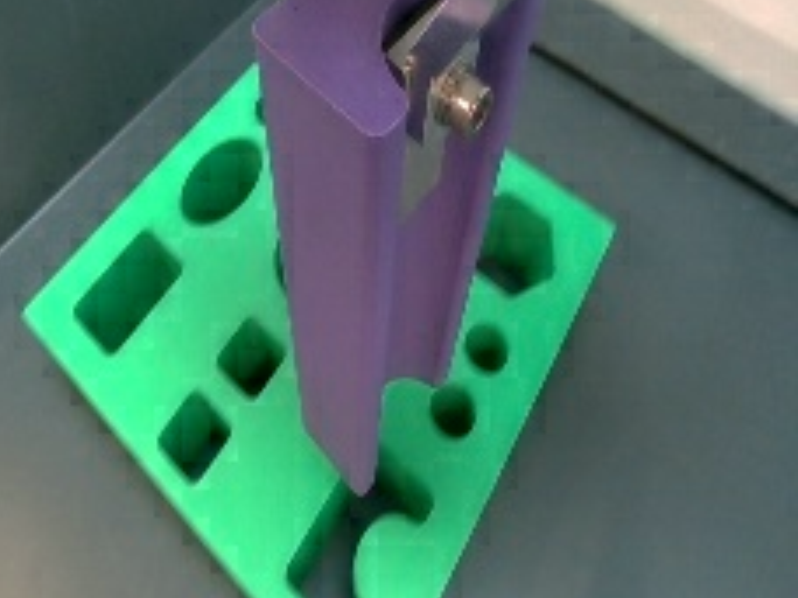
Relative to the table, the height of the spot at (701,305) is 0 mm.
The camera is 294 mm above the table.
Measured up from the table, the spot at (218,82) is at 0 mm.
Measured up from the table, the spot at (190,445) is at 23 mm.
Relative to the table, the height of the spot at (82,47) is 51 mm.
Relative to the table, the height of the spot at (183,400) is 49 mm.
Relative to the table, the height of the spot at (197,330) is 49 mm.
